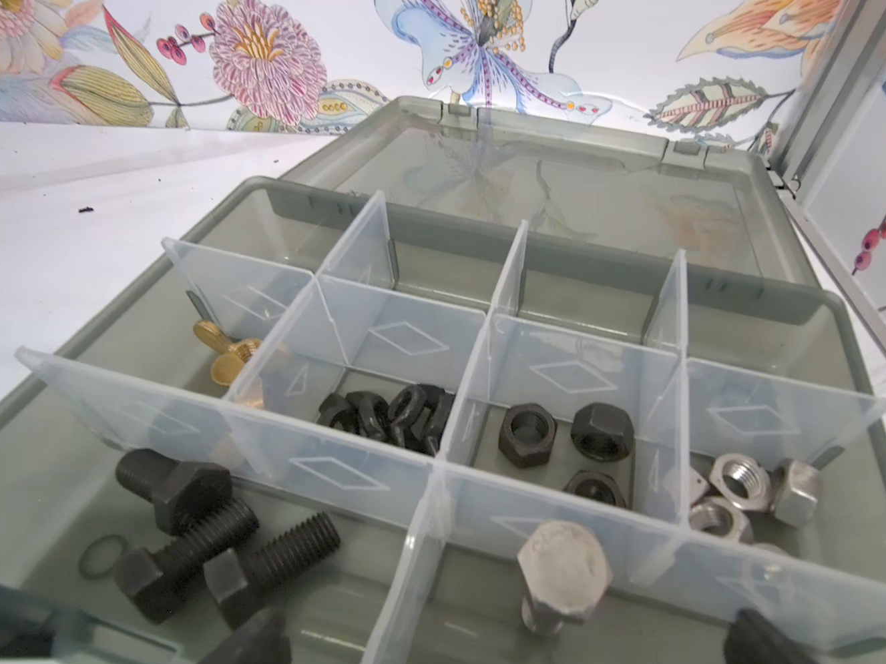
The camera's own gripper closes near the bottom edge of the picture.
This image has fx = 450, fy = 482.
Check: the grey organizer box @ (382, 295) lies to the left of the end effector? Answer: Yes.
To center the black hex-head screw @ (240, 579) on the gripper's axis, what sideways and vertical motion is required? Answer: Left 8.6 cm and down 2.9 cm.
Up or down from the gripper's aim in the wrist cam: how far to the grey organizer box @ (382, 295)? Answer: Up 3.8 cm.
